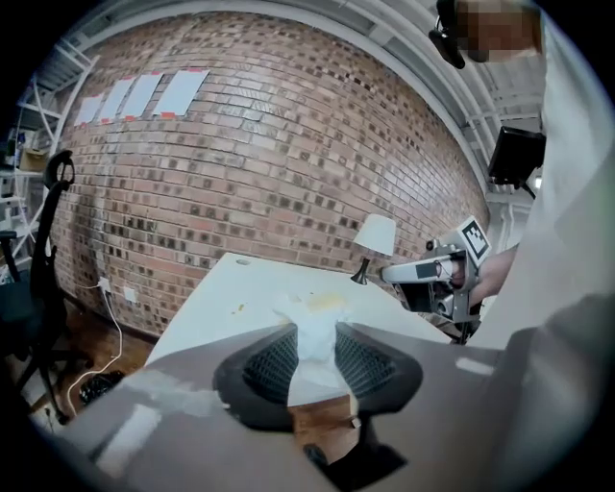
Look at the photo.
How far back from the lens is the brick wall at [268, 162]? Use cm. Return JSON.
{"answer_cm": 59.0}

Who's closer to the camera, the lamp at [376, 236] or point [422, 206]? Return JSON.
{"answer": "lamp at [376, 236]"}

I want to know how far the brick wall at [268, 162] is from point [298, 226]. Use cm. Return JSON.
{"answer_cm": 33.3}

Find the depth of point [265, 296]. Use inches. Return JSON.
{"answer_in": 15.4}

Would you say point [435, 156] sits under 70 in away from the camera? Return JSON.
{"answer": true}

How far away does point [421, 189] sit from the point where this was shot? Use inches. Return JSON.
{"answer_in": 35.7}

